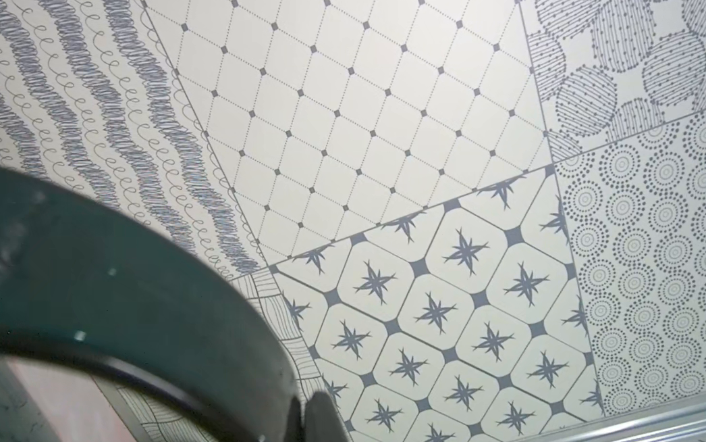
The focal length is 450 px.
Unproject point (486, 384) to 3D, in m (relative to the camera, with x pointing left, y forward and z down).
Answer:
(-0.172, 0.679, 0.200)

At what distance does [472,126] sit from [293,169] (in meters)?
0.196

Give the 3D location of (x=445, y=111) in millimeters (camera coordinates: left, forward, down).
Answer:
(-94, 487, -109)

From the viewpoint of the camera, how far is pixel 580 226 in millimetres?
570

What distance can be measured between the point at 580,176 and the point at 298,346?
1.264 feet

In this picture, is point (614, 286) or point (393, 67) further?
point (614, 286)

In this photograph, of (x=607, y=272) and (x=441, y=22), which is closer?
(x=441, y=22)

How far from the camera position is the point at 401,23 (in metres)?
0.439

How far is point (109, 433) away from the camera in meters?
0.573

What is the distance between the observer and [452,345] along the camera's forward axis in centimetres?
64.1

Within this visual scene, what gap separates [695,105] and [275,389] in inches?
22.84

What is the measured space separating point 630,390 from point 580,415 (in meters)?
0.071

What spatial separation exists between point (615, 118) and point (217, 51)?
41.7cm

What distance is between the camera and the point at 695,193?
0.564 m

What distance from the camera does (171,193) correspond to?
0.497m

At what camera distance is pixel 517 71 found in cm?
47.5

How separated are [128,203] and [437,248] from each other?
1.205 ft

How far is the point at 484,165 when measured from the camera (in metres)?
0.522

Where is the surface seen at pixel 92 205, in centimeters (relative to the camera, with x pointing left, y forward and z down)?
(4.1, 6.7, -0.2)

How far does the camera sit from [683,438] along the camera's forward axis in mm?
705

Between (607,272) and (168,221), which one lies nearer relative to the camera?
(168,221)
